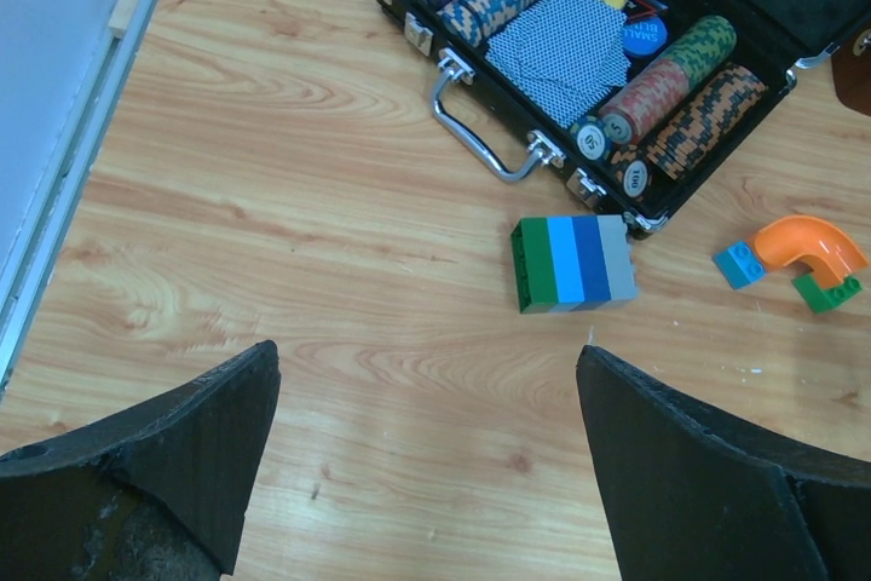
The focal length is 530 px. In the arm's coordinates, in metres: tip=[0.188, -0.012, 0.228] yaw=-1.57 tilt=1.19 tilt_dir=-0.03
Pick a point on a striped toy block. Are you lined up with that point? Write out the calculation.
Striped toy block: at (571, 248)
Where the gripper would land if lowered straight down: (403, 413)
Error right in the picture: about 0.116 m
Error up in the picture: about 0.114 m
Picture right, in the arm's axes = (cos(yaw), sin(yaw)) = (cos(-1.57), sin(-1.57)) = (0.001, -1.000)
Picture up, in the arm's axes = (-sin(yaw), cos(yaw)) = (1.000, 0.001)
Move = error right * picture right + error up * picture up = 0.116 * (0.001, -1.000) + 0.114 * (1.000, 0.001) = (0.114, -0.116) m
Goal = tip + move = (0.188, -0.012) + (0.114, -0.116) = (0.302, -0.128) m
Length of the move = sqrt(0.114^2 + (-0.116)^2) = 0.163 m
Lined up (within 0.02 m)? 0.163 >= 0.02, so no
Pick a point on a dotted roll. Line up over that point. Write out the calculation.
Dotted roll: at (710, 115)
Where the gripper would land if lowered straight down: (403, 413)
Error right in the picture: about 0.233 m
Error up in the picture: about 0.226 m
Picture right, in the arm's axes = (cos(yaw), sin(yaw)) = (cos(-1.57), sin(-1.57)) = (0.001, -1.000)
Picture up, in the arm's axes = (-sin(yaw), cos(yaw)) = (1.000, 0.001)
Move = error right * picture right + error up * picture up = 0.233 * (0.001, -1.000) + 0.226 * (1.000, 0.001) = (0.226, -0.233) m
Goal = tip + move = (0.188, -0.012) + (0.226, -0.233) = (0.414, -0.245) m
Length of the move = sqrt(0.226^2 + (-0.233)^2) = 0.325 m
Lined up to begin with (within 0.02 m)? 0.325 >= 0.02, so no
